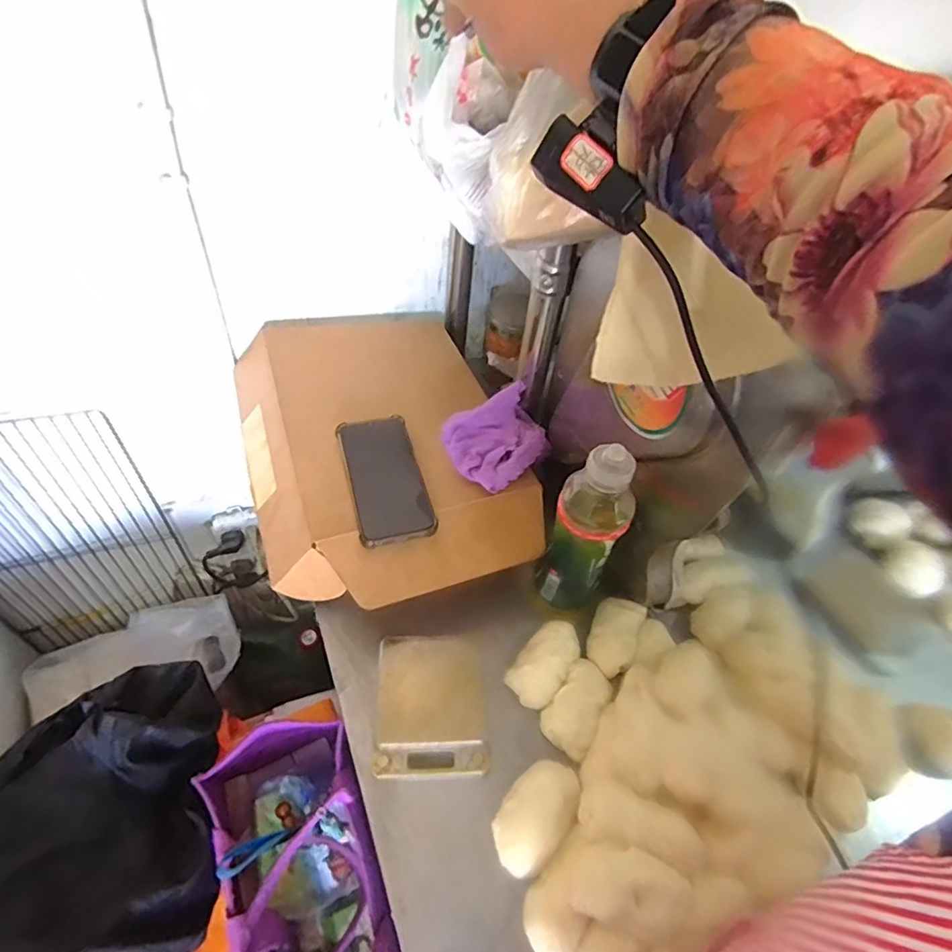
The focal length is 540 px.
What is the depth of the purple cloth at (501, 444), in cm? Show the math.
Endpoints: (456, 471), (541, 426)
Actual size: about 11.1 cm
Size in pixels = sqrt((541 - 456)^2 + (471 - 426)^2) = 96 px
Distance = focal length * actual size / size in pixels = 540 * 11.1 / 96 = 62.4 cm
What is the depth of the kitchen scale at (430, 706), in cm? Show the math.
Endpoints: (430, 636), (430, 776)
Actual size: about 13.2 cm
Size in pixels = 776 - 636 = 140 px
Distance = focal length * actual size / size in pixels = 540 * 13.2 / 140 = 50.9 cm
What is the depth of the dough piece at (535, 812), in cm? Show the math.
Endpoints: (569, 766), (503, 867)
Actual size: about 10.2 cm
Size in pixels = sqrt((569 - 503)^2 + (867 - 766)^2) = 121 px
Distance = focal length * actual size / size in pixels = 540 * 10.2 / 121 = 45.5 cm
